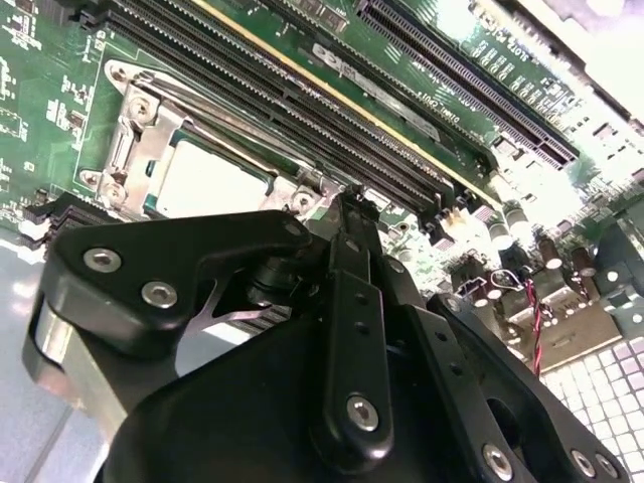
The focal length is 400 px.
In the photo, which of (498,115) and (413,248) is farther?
(413,248)

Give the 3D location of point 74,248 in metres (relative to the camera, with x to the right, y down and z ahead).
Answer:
(-0.044, 0.002, 0.071)

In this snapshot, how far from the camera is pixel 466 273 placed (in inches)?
7.24

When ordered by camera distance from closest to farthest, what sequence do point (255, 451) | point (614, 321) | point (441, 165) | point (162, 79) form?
1. point (255, 451)
2. point (441, 165)
3. point (162, 79)
4. point (614, 321)

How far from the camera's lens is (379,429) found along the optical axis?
0.06 meters

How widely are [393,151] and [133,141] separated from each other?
0.10m

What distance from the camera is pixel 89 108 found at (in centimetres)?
15.2

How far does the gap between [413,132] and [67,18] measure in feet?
0.35

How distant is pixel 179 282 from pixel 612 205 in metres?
0.17

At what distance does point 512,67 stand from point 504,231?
66 mm

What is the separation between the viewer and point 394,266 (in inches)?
4.97

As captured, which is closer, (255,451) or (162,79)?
(255,451)

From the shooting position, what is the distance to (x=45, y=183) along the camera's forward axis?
0.592 ft

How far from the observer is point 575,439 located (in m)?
0.08

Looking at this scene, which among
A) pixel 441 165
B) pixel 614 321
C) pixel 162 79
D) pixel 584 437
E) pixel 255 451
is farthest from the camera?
pixel 614 321

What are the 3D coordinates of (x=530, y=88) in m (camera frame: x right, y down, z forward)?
(0.069, -0.050, 0.130)

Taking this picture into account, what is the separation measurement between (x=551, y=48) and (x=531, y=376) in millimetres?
73

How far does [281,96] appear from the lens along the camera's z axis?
0.14 meters

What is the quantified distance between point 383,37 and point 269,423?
11.5 cm

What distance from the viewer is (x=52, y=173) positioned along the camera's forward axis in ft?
0.58

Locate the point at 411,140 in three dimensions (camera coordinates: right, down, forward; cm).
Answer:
(2.5, -2.8, 11.2)

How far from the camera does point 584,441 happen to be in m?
0.08

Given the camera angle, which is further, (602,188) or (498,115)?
(602,188)
